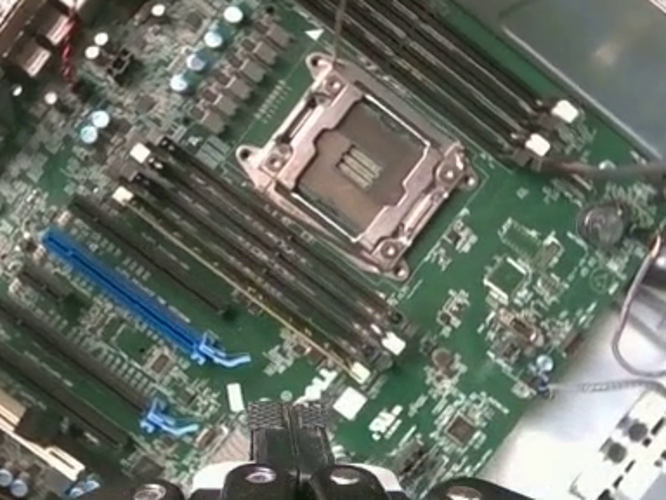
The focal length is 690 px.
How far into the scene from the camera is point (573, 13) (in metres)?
0.28

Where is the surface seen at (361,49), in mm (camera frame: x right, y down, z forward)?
(13, -96, 329)

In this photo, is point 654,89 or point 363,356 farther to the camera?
point 363,356

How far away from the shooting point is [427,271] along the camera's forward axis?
1.139 feet

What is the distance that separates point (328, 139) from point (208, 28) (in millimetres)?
78

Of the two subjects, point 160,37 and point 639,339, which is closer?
point 160,37

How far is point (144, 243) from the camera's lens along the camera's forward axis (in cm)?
32.2

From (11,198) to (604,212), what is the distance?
290 millimetres

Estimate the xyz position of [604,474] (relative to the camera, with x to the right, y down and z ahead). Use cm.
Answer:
(14.1, 11.8, 38.4)

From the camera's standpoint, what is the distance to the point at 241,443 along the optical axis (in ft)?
1.09

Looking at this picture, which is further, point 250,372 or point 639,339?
point 639,339

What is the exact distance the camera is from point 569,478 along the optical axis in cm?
38.7

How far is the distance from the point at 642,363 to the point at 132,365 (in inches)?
10.49

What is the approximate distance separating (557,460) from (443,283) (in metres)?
0.12

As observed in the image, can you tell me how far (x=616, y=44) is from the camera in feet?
0.94

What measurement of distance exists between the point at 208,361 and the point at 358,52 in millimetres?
167

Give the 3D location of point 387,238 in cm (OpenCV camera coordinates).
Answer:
(2.6, -0.6, 33.7)

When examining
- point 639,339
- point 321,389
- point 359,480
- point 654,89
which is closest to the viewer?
point 359,480

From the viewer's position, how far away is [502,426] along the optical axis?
1.187 ft

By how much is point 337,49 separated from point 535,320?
0.549ft

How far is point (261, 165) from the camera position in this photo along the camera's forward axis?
0.33 m

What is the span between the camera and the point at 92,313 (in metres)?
0.32

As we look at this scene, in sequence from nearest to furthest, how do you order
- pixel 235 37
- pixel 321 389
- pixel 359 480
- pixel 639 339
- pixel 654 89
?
pixel 359 480
pixel 654 89
pixel 235 37
pixel 321 389
pixel 639 339
